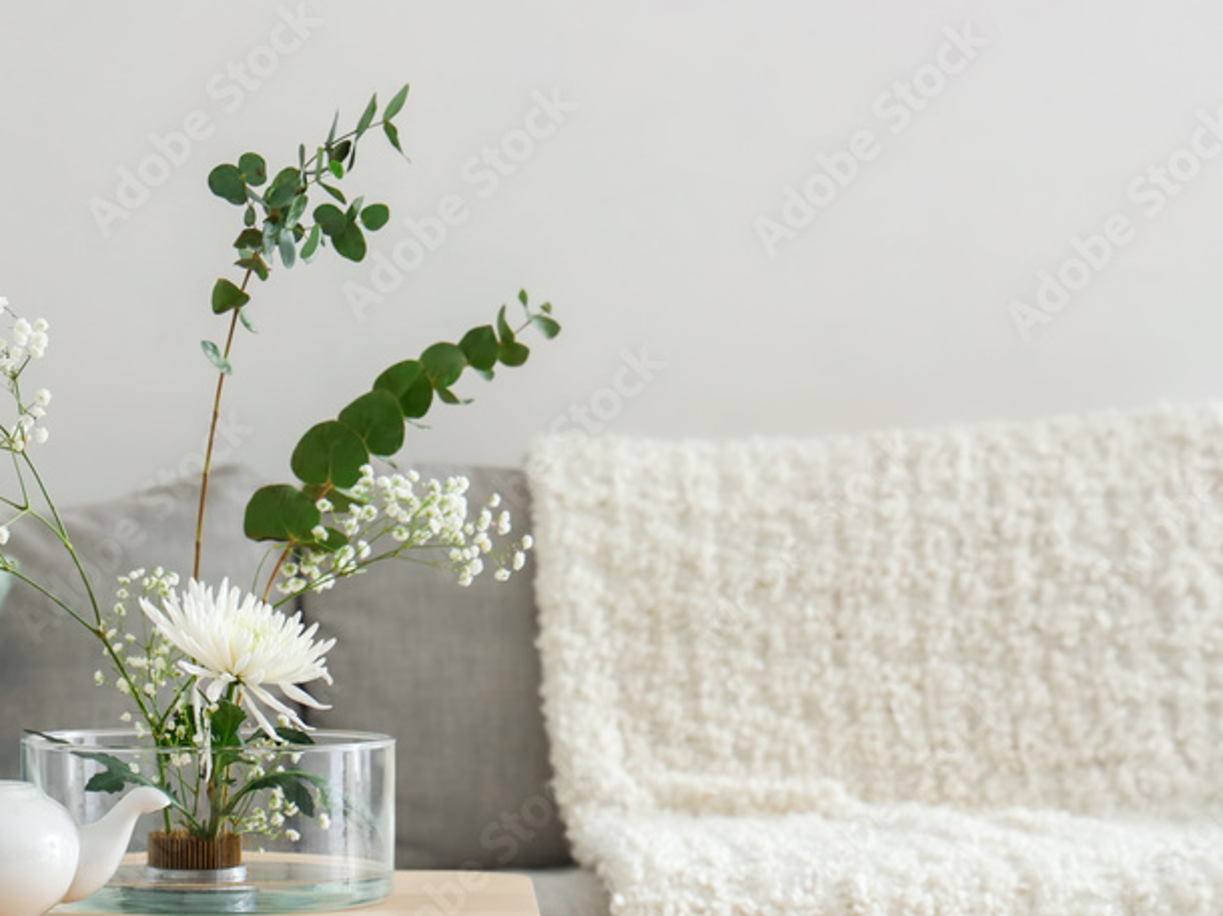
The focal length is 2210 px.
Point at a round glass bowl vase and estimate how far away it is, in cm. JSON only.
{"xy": [263, 826], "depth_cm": 127.7}
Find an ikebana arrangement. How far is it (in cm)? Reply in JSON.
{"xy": [163, 616], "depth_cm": 132.7}
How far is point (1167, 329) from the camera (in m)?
2.323
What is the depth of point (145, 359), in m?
2.345
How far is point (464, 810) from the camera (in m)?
1.954
